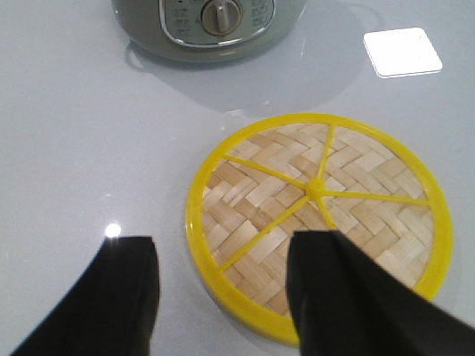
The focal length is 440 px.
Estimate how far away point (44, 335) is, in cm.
7.6
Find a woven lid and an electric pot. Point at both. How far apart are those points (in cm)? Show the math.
Woven lid: pixel (302, 172), depth ≈ 38.0 cm
Electric pot: pixel (192, 1), depth ≈ 43.7 cm
Difference across the image ≈ 19.3 cm
Depth difference = 43.7 − 38.0 = 5.7 cm
Total distance = √(difference across the image² + depth difference²) = √(19.3² + 5.7²) = 20.1 cm
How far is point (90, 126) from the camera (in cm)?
48.7
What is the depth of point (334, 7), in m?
0.59
